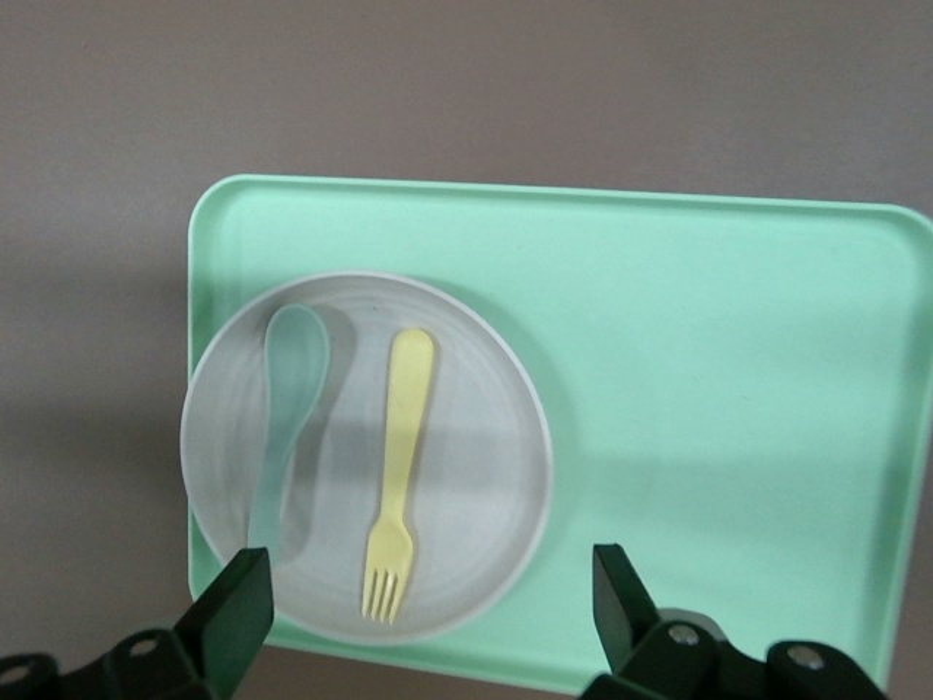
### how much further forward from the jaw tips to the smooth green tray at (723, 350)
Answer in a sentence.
In the pointing direction, the distance still to close between the jaws and the smooth green tray is 12.2cm.

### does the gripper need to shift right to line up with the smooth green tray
yes

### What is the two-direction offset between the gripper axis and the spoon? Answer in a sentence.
You point straight at the spoon after moving 7.7cm to the left and 5.5cm up.

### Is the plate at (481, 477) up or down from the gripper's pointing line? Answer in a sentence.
For pointing at the plate at (481, 477), the required vertical shift in the end effector's frame is down.

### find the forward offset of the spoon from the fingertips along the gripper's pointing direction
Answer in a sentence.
The gripper's remaining advance to be level with the spoon is 13.4cm.

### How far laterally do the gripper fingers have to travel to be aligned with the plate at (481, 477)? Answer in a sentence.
Seen from the wrist camera, the plate at (481, 477) is offset from the fingertips by 1.8cm to the right.

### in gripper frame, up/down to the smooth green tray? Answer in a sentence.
Viewed through the wrist-mounted camera, the smooth green tray is displaced vertically from the gripper's boresight by 4.7cm up.

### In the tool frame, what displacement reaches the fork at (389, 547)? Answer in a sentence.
Using the gripper's own axes, the move from the fingertips to the fork at (389, 547) is 3.2cm to the left, 6.5cm down and 14.2cm forward.

